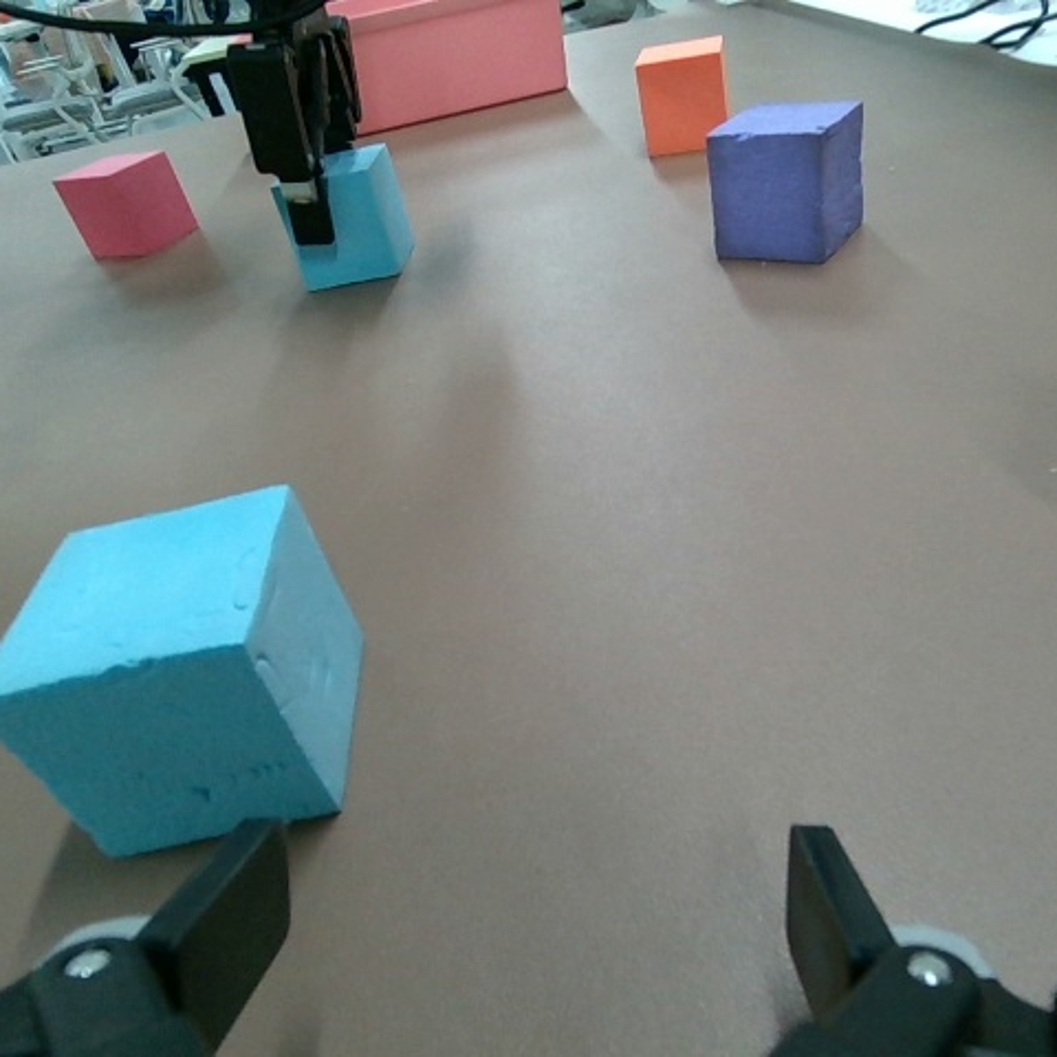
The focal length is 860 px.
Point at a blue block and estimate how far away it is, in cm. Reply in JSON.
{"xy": [172, 677], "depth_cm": 17.9}
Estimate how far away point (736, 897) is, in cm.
17.8
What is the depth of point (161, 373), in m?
0.465
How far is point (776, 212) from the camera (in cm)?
42.0
